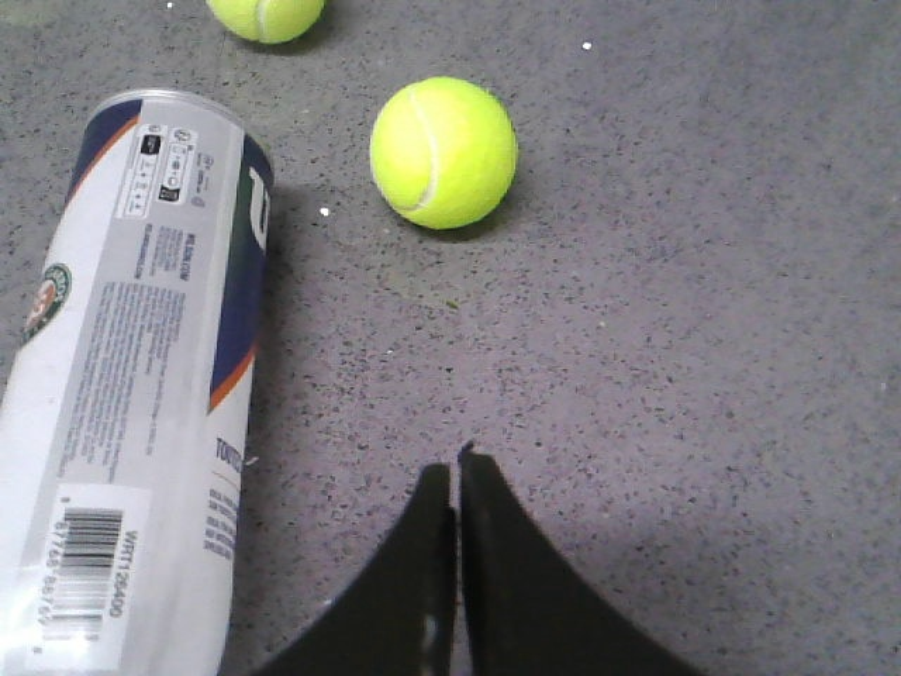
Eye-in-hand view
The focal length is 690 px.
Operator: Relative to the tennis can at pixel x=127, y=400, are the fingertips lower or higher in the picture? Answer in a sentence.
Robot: In the picture, the fingertips appear lower than the tennis can at pixel x=127, y=400.
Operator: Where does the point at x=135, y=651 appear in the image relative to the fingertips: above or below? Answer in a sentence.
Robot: The point at x=135, y=651 appears below the fingertips in the image.
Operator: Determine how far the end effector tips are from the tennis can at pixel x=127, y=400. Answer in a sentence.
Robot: Measured from the fingertips, the tennis can at pixel x=127, y=400 is 130 mm away.
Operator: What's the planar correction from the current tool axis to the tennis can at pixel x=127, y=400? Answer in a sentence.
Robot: The in-plane displacement from the gripper axis to the tennis can at pixel x=127, y=400 amounts to 96 mm to the left and 22 mm down.
